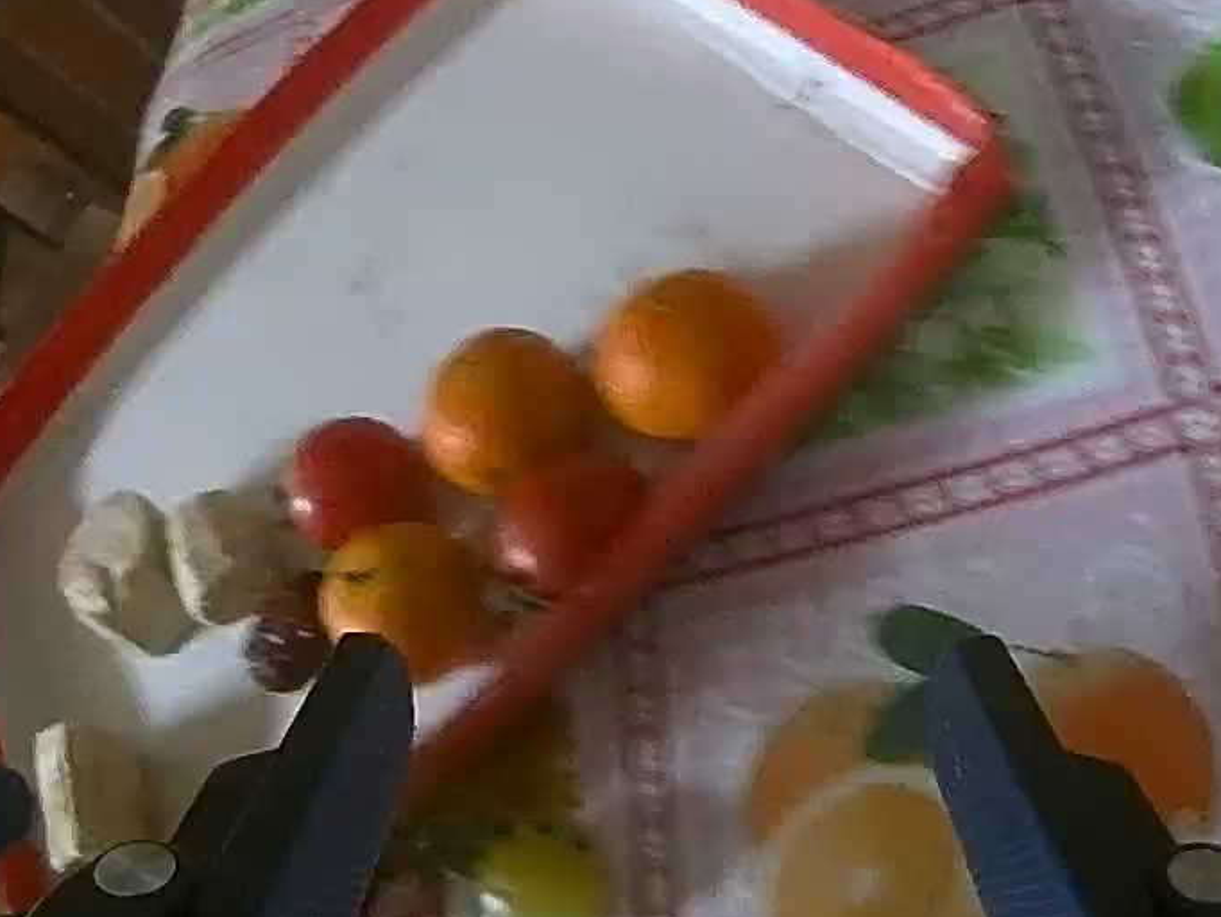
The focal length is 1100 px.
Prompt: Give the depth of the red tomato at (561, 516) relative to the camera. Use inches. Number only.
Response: 8.2

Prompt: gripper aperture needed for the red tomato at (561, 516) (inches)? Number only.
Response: 1.2

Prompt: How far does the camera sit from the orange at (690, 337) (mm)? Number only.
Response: 210

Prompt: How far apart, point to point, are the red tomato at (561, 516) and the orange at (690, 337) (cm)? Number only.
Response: 4.2

